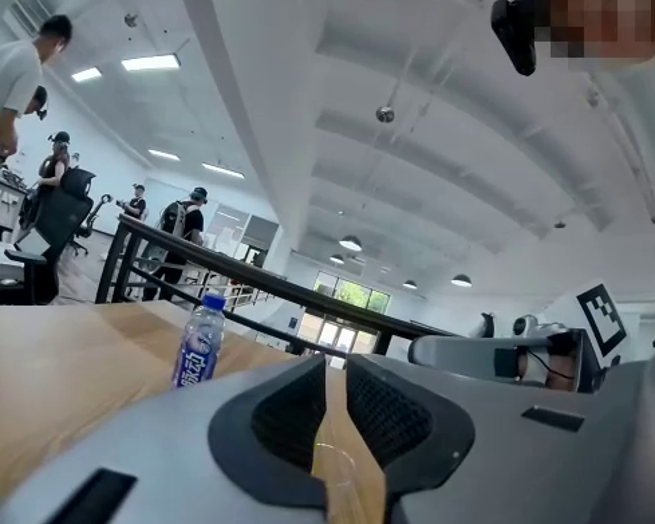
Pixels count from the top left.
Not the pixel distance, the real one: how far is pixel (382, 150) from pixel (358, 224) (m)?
The distance is about 2.88 m.

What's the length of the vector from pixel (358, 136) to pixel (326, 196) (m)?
Somewhere around 2.17 m.

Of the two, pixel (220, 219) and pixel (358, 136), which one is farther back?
Pixel (220, 219) lies farther out.

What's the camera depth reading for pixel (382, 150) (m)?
Its depth is about 3.39 m.

